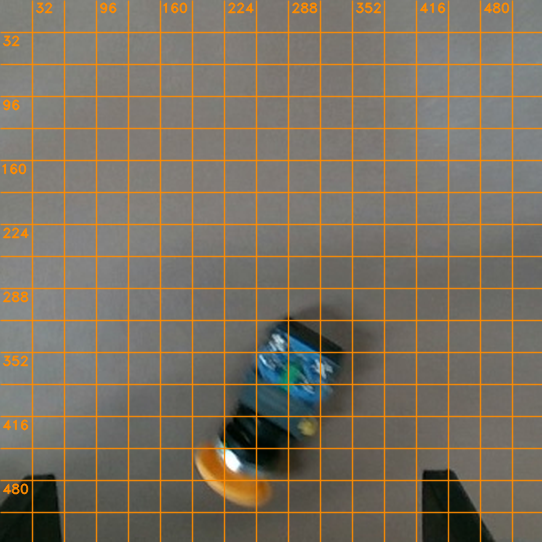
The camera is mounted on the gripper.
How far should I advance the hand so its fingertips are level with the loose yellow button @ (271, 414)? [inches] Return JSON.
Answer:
{"value_in": 4}
